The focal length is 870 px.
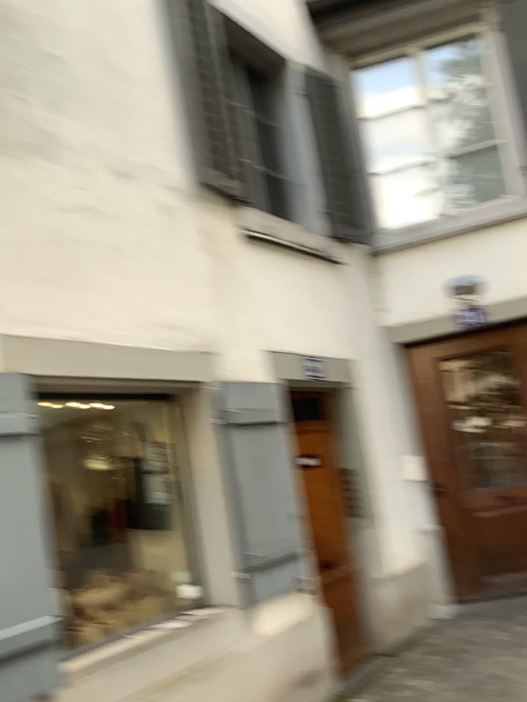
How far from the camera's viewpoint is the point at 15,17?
3.99 metres

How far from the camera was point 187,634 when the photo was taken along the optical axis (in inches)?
159

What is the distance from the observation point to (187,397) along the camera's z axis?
4.75 meters

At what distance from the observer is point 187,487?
4768 millimetres

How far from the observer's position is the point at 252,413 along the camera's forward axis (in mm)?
4856

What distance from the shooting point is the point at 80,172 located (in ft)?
13.7

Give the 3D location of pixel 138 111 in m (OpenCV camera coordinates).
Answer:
(-0.66, -1.26, 4.70)

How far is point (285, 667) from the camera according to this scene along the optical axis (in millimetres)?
4719

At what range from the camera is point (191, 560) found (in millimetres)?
4768

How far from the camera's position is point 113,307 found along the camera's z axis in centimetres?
415
